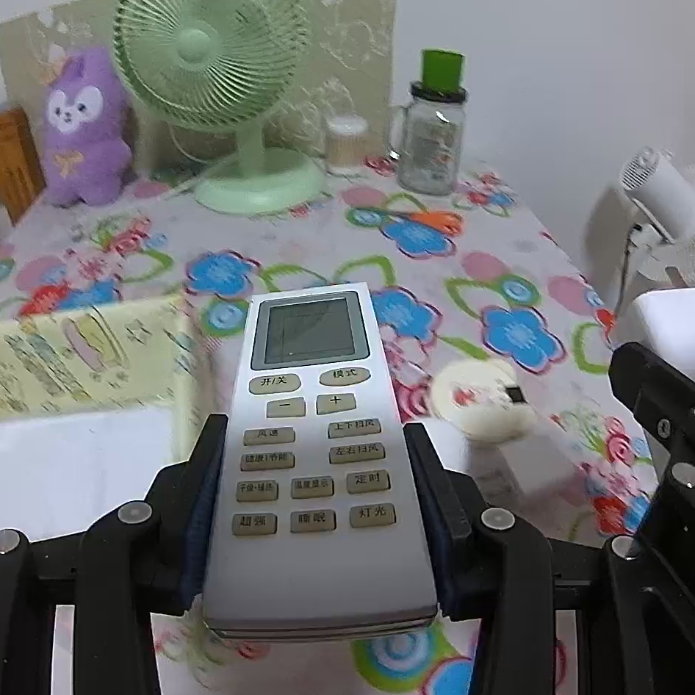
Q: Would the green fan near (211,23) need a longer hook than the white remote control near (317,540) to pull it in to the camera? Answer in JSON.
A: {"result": "yes"}
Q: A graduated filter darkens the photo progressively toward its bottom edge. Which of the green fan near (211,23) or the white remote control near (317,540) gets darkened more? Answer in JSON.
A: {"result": "the white remote control"}
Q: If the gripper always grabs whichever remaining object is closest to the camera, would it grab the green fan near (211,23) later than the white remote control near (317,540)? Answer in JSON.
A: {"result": "yes"}
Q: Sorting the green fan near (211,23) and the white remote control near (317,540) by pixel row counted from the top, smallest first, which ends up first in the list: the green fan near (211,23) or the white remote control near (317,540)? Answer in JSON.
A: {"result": "the green fan"}
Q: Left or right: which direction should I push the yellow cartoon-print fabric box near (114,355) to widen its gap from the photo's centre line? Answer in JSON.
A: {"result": "left"}
